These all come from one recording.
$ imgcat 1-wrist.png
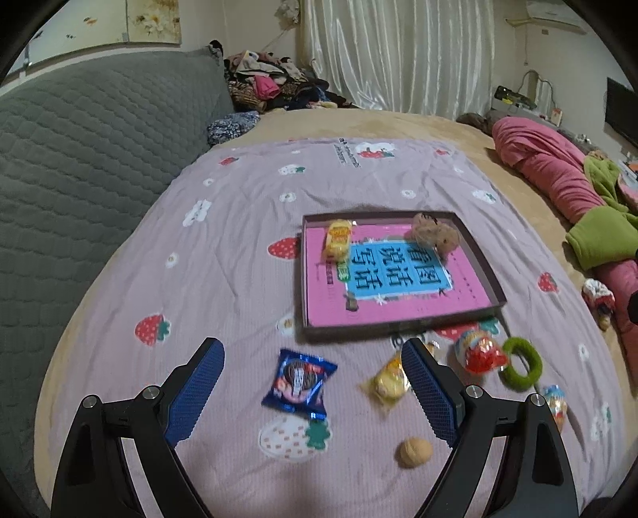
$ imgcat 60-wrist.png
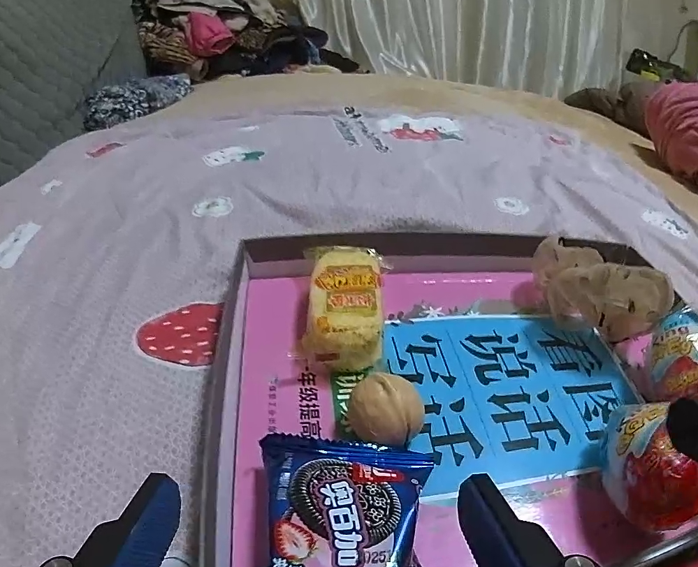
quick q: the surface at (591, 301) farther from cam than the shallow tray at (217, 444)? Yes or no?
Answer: Yes.
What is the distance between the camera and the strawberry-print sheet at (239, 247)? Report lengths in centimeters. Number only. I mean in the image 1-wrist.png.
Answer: 42.7
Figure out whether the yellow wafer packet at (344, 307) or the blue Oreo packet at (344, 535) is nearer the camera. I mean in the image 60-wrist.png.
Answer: blue Oreo packet
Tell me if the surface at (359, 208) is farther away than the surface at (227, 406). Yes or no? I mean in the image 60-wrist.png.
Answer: Yes.
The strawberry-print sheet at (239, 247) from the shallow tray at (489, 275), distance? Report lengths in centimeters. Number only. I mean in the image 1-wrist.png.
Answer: 43.5
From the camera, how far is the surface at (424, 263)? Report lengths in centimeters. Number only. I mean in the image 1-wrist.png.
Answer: 38.5
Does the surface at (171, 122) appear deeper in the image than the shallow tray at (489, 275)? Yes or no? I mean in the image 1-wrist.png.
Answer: Yes.
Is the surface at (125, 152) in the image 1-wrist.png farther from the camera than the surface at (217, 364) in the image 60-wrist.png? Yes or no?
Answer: Yes.
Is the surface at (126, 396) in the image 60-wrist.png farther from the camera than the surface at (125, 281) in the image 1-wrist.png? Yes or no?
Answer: No.
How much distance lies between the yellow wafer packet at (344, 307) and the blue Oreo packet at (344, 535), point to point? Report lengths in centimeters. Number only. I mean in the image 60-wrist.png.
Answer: 12.2
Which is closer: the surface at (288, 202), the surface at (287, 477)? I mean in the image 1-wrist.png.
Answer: surface at (287, 477)
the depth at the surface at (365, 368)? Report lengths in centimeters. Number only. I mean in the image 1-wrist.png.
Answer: 27.9
